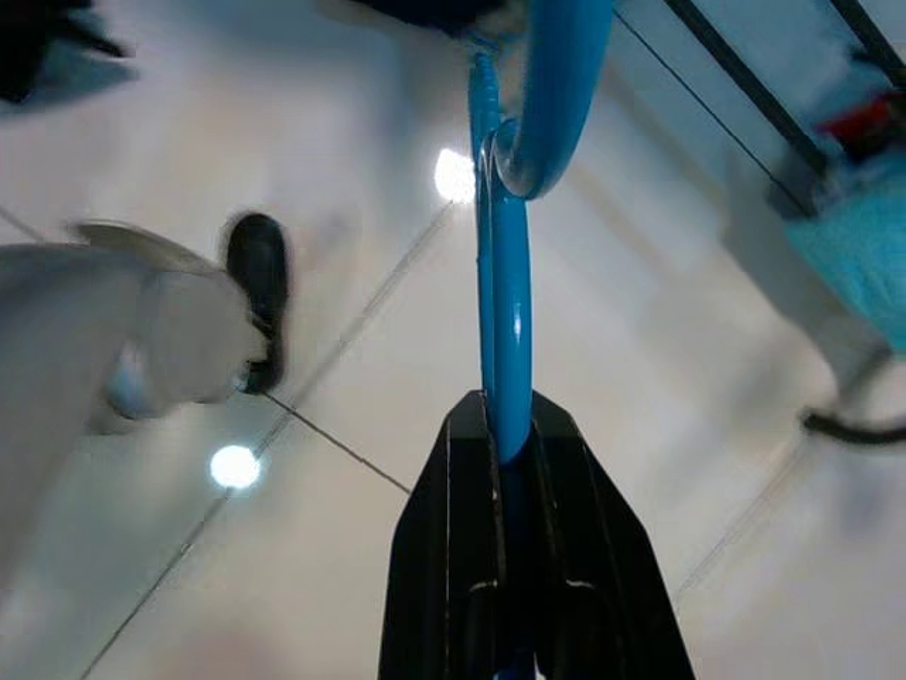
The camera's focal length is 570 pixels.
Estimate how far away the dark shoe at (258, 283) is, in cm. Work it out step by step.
Actual span ~ 19.1 cm
Opposite edges: (252, 213), (269, 389)
Span in the image = sqrt((269 - 252)**2 + (389 - 213)**2) = 177 px
Depth = focal length * actual span / span in the image = 570 * 19.1 / 177 = 61.5 cm
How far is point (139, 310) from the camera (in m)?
0.253
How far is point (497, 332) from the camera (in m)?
0.082
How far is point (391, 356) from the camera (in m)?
0.652
